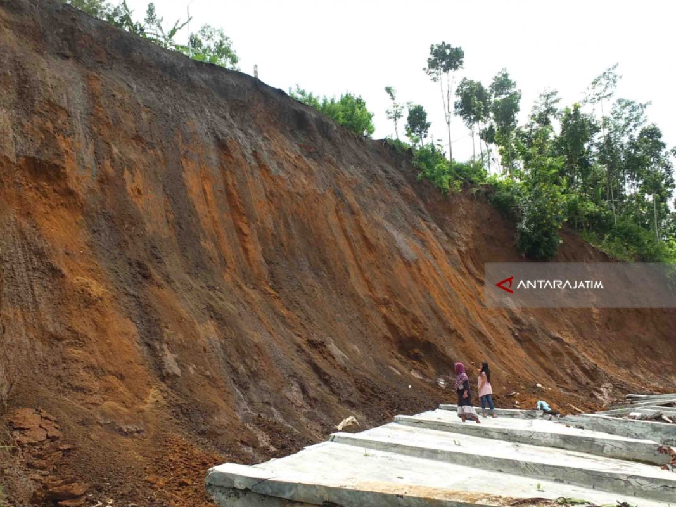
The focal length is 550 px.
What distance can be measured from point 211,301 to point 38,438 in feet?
13.3

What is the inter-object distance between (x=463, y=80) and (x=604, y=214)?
1256cm

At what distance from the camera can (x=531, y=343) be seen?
1654 centimetres

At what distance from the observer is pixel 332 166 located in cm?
1631

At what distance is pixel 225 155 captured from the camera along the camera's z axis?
13.0 m

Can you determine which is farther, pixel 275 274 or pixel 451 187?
pixel 451 187

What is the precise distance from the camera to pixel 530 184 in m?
22.6

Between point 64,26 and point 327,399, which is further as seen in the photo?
point 64,26

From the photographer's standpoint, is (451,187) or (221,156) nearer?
(221,156)

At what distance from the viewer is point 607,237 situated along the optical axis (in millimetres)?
25566

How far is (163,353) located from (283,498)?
4148 millimetres

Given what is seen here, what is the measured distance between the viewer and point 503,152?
1180 inches

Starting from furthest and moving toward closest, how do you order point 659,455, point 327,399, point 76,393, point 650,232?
point 650,232, point 327,399, point 76,393, point 659,455

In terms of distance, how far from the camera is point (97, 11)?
22.9m

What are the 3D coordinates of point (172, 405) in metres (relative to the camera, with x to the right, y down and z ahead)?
(-2.13, 1.95, 7.10)

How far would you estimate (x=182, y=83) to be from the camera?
44.3ft

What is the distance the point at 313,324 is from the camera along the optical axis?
1094cm

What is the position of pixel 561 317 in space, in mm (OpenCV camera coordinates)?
(8157, 2351, 19743)

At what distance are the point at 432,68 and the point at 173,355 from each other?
29516 millimetres

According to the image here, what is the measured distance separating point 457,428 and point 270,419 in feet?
8.71

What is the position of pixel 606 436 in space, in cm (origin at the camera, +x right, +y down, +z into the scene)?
(316, 215, 634)

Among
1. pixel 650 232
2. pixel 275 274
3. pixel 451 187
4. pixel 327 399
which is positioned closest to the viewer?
pixel 327 399

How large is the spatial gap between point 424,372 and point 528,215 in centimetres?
1184
